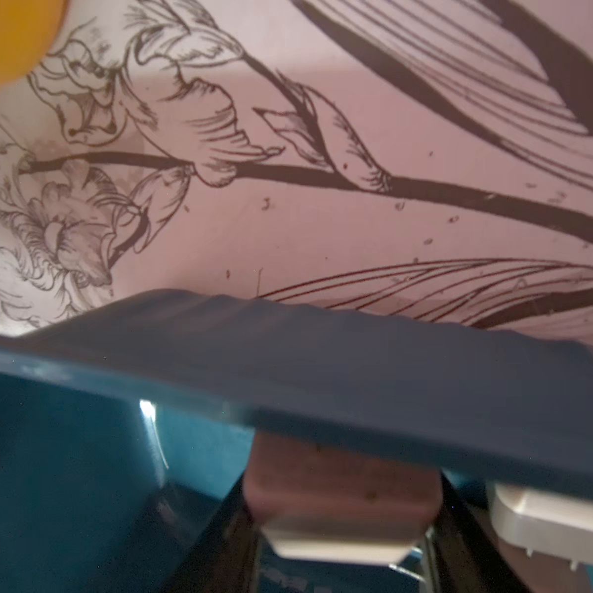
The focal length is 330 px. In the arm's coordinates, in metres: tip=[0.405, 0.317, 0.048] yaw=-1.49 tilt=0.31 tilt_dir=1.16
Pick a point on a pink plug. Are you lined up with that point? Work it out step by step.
Pink plug: at (341, 493)
Going straight down, the gripper lands at: (343, 481)
Error right in the picture ≈ 0.006 m
Error up in the picture ≈ 0.023 m, ignoring height (the point only appears below the landing spot because of the viewpoint)
Picture right, in the arm's axes = (cos(yaw), sin(yaw)) = (cos(-1.49), sin(-1.49)) = (0.081, -0.997)
Picture up, in the arm's axes = (-sin(yaw), cos(yaw)) = (0.997, 0.081)
Move = error right × picture right + error up × picture up = 0.006 × (0.081, -0.997) + 0.023 × (0.997, 0.081) = (0.023, -0.004) m
Target = tip + move = (0.405, 0.317) + (0.023, -0.004) = (0.428, 0.313) m
Length of the move = √(0.023² + (-0.004)²) = 0.023 m
Lined up (within 0.02 m)? 0.023 ≥ 0.02, so no
